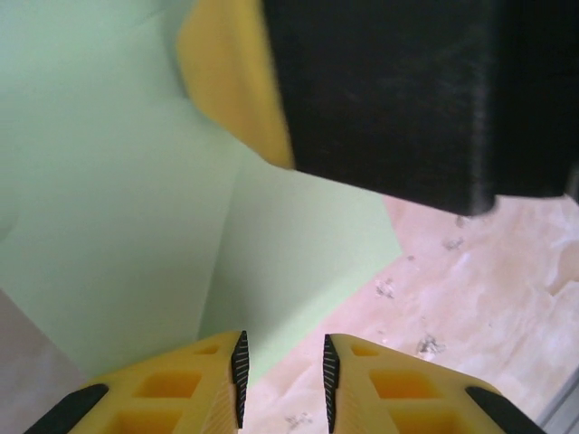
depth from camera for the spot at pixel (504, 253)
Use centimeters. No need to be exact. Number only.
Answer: 16
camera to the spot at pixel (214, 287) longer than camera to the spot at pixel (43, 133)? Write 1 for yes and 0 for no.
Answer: 1
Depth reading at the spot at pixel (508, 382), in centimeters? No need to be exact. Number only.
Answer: 18
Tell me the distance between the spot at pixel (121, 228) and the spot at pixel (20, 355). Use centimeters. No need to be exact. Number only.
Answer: 4
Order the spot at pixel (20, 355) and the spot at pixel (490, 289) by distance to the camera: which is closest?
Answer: spot at pixel (20, 355)
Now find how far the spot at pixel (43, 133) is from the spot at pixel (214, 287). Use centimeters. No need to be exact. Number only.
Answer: 6
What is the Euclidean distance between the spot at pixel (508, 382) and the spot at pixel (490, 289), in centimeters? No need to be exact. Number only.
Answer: 6
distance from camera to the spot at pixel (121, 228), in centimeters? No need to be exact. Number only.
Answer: 9
